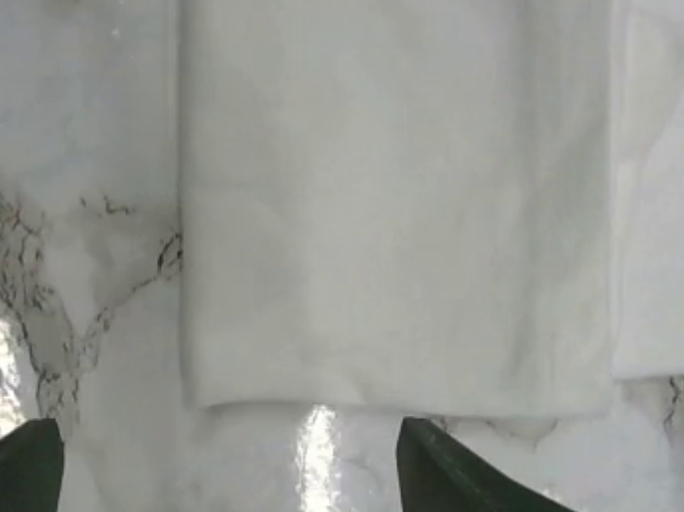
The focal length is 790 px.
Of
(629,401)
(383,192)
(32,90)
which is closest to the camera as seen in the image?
(32,90)

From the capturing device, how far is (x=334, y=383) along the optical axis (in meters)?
0.23

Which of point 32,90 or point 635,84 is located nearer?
point 32,90

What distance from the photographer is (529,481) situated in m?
0.24

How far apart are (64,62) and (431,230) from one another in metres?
0.11

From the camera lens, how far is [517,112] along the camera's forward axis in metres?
0.23

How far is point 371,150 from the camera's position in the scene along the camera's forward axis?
0.22 metres

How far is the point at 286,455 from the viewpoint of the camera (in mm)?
224

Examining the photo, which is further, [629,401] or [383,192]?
[629,401]

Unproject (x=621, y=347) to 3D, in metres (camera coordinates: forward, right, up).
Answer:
(0.237, 0.081, -0.027)

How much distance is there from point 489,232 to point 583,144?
0.04m

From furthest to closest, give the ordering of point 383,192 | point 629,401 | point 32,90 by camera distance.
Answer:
point 629,401 → point 383,192 → point 32,90

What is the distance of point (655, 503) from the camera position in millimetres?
249

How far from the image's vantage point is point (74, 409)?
21.1 cm

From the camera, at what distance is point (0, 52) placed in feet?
0.67

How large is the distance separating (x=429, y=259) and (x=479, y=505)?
0.437 feet

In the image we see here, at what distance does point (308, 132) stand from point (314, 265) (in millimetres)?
37

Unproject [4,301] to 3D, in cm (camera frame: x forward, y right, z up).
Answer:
(20.6, -9.2, -1.2)

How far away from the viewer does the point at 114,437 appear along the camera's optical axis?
0.21 metres

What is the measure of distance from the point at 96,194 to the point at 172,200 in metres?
0.02

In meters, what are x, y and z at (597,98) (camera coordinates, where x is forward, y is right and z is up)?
(0.232, 0.070, 0.043)

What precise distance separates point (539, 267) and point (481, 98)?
0.05 meters
